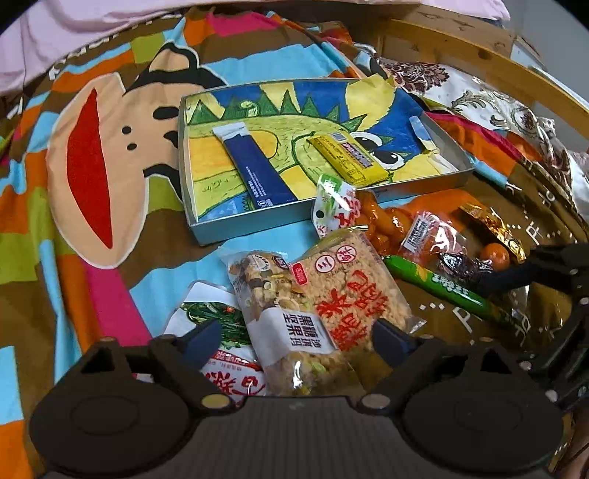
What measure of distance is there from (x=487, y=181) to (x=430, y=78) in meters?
0.269

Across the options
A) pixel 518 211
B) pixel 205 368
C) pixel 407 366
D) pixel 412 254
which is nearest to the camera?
pixel 407 366

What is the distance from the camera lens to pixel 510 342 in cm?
18.0

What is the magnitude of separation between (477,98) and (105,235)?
597 millimetres

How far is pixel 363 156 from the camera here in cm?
30.9

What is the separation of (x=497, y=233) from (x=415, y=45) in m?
0.574

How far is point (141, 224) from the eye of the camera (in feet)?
0.764

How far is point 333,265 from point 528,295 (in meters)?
0.210

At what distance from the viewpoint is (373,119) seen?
1.258ft

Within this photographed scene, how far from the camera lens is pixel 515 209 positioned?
279 millimetres

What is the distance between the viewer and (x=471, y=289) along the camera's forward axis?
0.215 metres

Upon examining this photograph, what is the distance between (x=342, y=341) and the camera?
0.172 meters

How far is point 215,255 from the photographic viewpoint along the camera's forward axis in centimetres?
24.7

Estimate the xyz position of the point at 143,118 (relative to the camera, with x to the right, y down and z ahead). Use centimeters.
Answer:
(-21.6, -19.3, 30.3)

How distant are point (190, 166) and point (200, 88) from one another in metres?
0.167

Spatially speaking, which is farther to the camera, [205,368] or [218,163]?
[218,163]

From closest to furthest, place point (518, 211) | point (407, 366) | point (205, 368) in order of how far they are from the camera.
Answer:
point (407, 366), point (205, 368), point (518, 211)

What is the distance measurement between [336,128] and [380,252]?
0.215 metres

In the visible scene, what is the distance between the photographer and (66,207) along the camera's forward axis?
0.710 feet

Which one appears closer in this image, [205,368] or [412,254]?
[205,368]

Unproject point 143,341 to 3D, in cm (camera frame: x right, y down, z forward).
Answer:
(-11.8, 6.5, 17.8)

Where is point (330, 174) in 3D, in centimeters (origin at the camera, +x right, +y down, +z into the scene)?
(4.0, -9.5, 30.7)

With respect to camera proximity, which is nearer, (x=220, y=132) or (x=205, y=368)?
(x=205, y=368)
